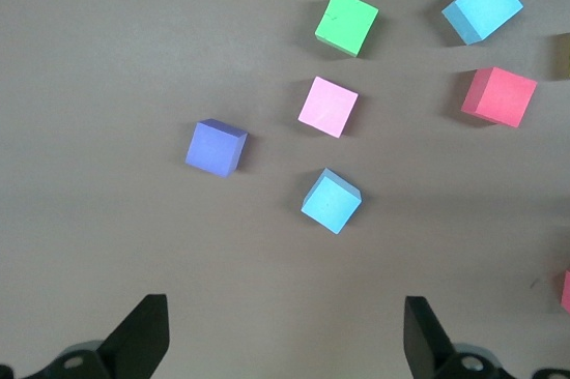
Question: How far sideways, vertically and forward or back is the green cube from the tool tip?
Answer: 2 inches right, 9 inches up and 14 inches forward

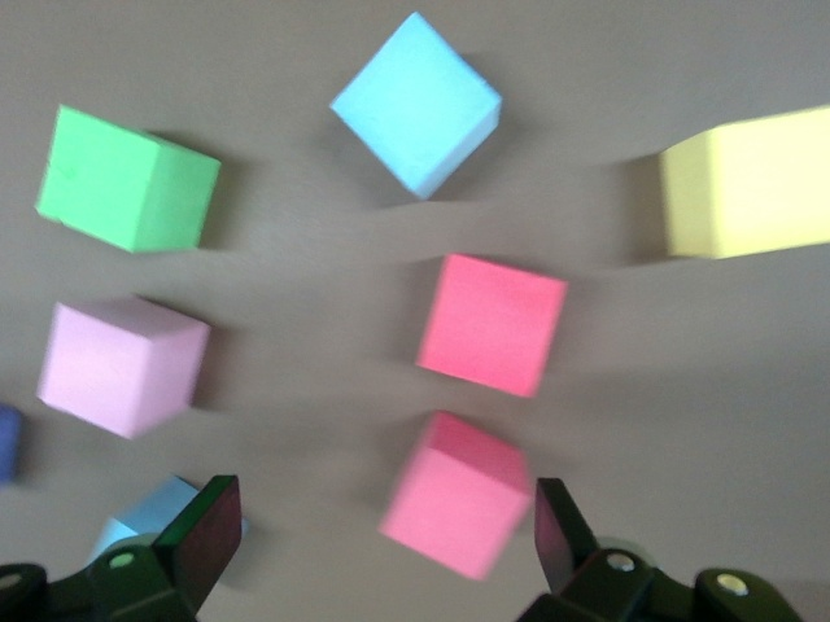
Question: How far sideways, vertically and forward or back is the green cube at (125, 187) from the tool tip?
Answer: 6 inches left, 5 inches up and 4 inches forward

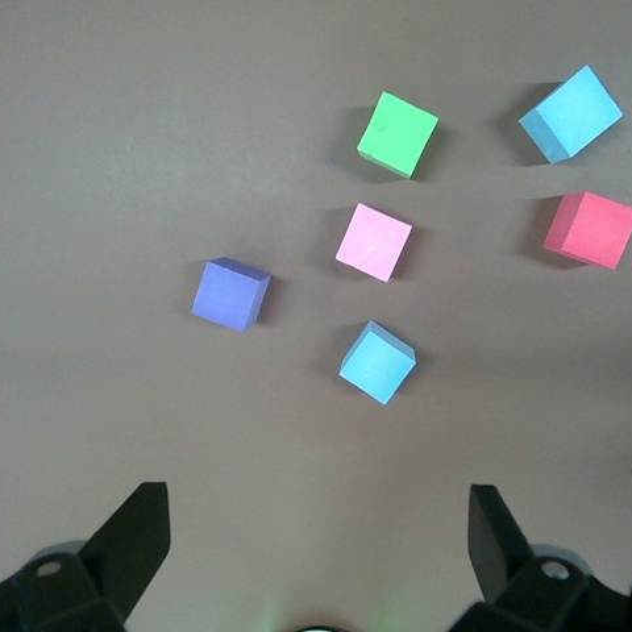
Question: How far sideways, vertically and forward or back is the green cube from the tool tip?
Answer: 2 inches right, 9 inches up and 14 inches forward

